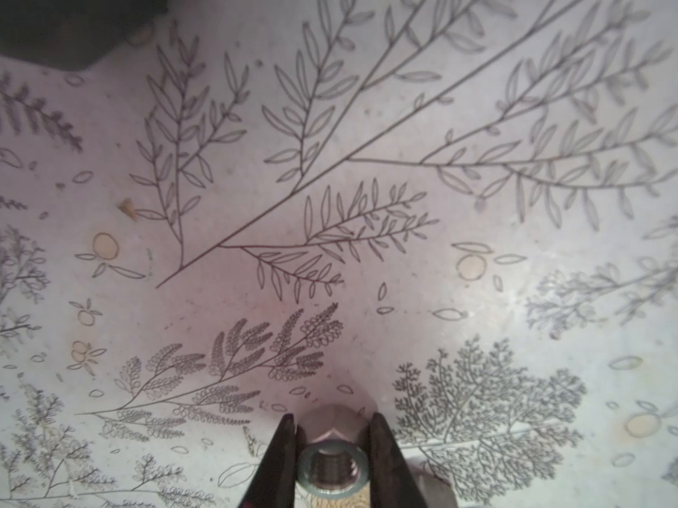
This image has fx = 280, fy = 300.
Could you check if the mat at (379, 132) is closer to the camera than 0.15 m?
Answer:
yes
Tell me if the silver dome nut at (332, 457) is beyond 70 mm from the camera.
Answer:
yes
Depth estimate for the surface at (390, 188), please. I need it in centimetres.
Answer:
roughly 7.4 cm
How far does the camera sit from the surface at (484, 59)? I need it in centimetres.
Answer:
roughly 6.5 cm
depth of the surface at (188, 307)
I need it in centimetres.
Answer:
roughly 9.0 cm
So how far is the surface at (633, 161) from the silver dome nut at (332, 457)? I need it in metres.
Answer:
roughly 0.106 m
